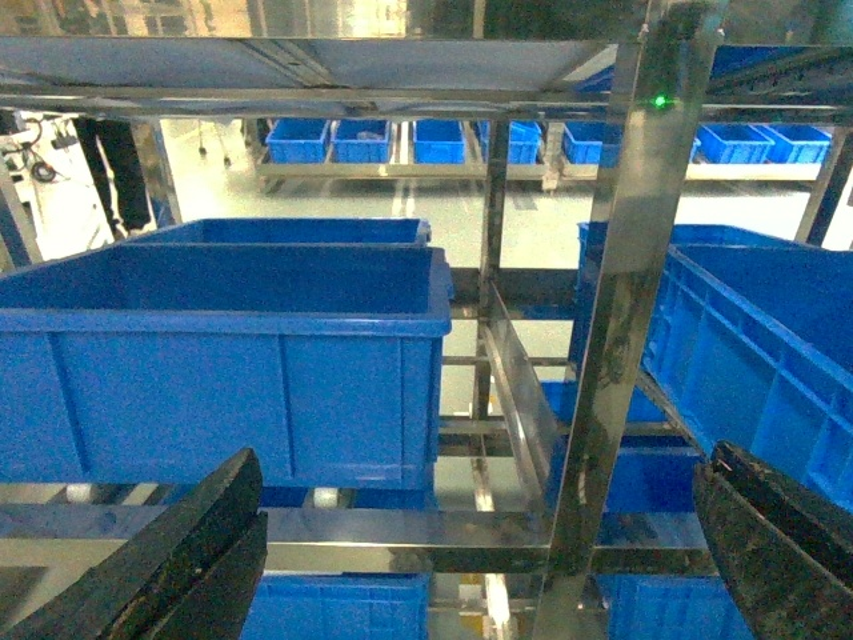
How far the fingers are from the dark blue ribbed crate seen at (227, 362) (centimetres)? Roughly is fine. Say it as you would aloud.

forty centimetres

